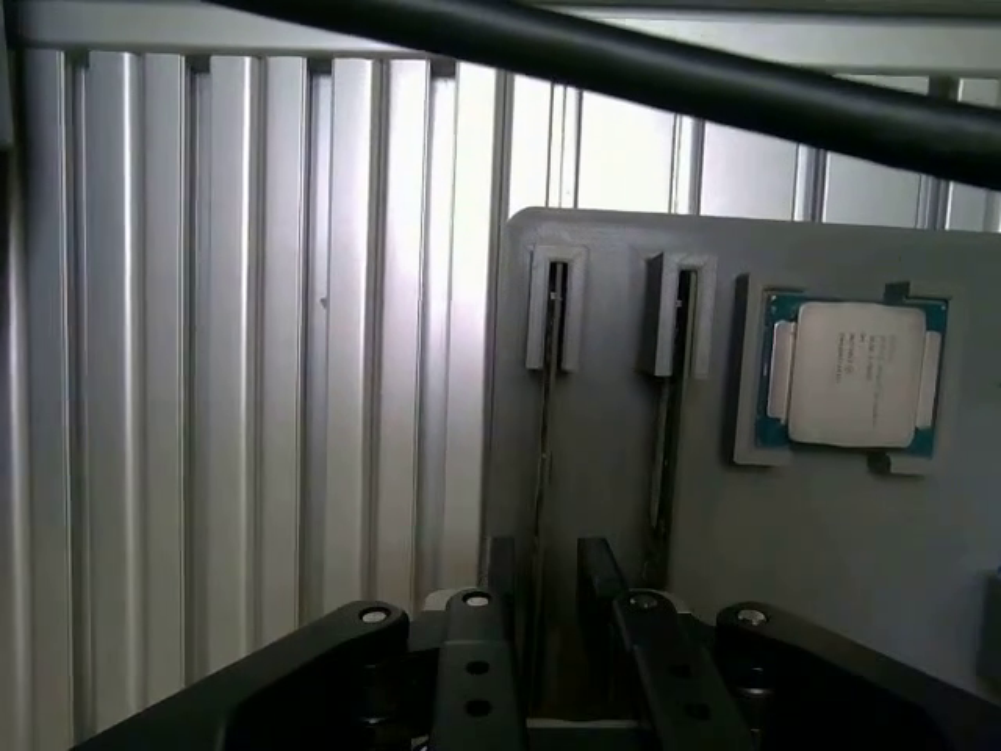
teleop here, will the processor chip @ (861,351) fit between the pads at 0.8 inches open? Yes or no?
no
